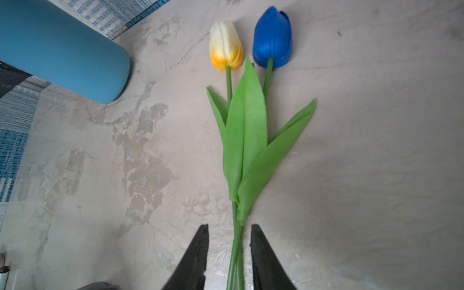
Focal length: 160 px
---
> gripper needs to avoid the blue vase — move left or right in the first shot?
right
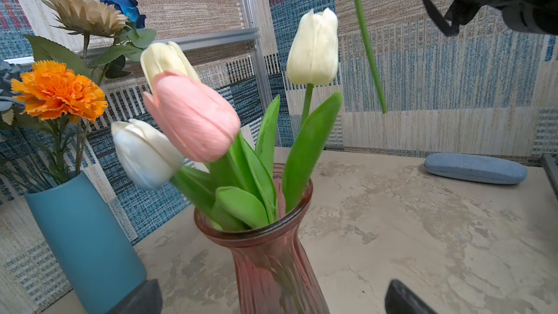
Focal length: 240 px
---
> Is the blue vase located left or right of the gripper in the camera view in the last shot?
left
